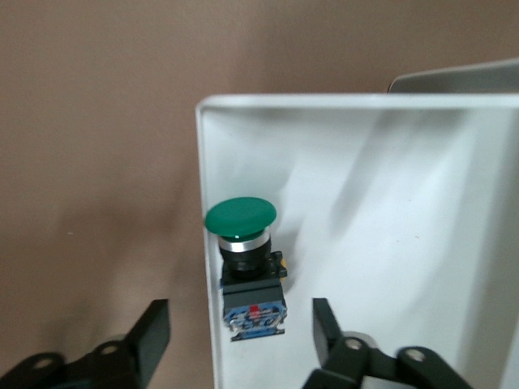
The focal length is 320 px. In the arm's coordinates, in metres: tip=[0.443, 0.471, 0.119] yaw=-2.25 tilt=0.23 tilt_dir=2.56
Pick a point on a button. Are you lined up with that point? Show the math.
Button: pixel (243, 267)
Going straight down, the gripper lands at: (241, 294)
Offset right in the image ≈ 0.002 m
Offset up in the image ≈ 0.012 m
Image right, in the arm's axes = (cos(yaw), sin(yaw)) = (cos(-2.25), sin(-2.25)) = (-0.628, -0.778)
Image up, in the arm's axes = (-sin(yaw), cos(yaw)) = (0.778, -0.628)
Move = offset right × image right + offset up × image up = 0.002 × (-0.628, -0.778) + 0.012 × (0.778, -0.628) = (0.008, -0.009) m
Target = tip + move = (0.443, 0.471) + (0.008, -0.009) = (0.451, 0.462) m
Distance to move = √(0.008² + (-0.009)²) = 0.012 m
Lined up (within 0.02 m)? 0.012 < 0.02, so yes
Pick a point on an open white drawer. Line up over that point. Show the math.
Open white drawer: pixel (388, 202)
Going straight down, the gripper lands at: (241, 294)
Offset right in the image ≈ 0.104 m
Offset up in the image ≈ 0.032 m
Image right, in the arm's axes = (cos(yaw), sin(yaw)) = (cos(-2.25), sin(-2.25)) = (-0.628, -0.778)
Image up, in the arm's axes = (-sin(yaw), cos(yaw)) = (0.778, -0.628)
Move = offset right × image right + offset up × image up = 0.104 × (-0.628, -0.778) + 0.032 × (0.778, -0.628) = (-0.040, -0.101) m
Target = tip + move = (0.443, 0.471) + (-0.040, -0.101) = (0.403, 0.370) m
Distance to move = √((-0.040)² + (-0.101)²) = 0.109 m
Lined up already (within 0.02 m)? 0.109 ≥ 0.02, so no
